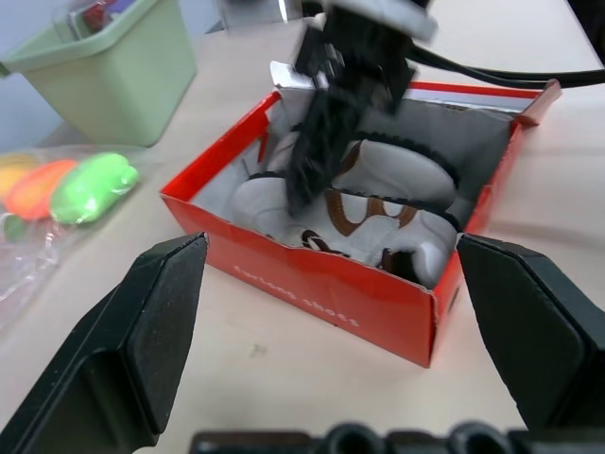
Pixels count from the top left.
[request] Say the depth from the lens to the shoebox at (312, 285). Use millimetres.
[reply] Approximately 218 mm.
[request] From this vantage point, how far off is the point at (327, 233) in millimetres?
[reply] I'd say 225 mm.
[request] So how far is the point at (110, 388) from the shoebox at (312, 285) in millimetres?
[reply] Best guess: 163 mm.
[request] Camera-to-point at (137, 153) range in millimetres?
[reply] About 474 mm from the camera.
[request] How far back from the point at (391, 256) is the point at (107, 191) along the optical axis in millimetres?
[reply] 181 mm behind.
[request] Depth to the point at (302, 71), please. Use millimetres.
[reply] Approximately 201 mm.
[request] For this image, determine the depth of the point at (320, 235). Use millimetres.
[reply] Approximately 225 mm.
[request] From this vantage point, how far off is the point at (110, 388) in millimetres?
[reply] Estimated at 60 mm.
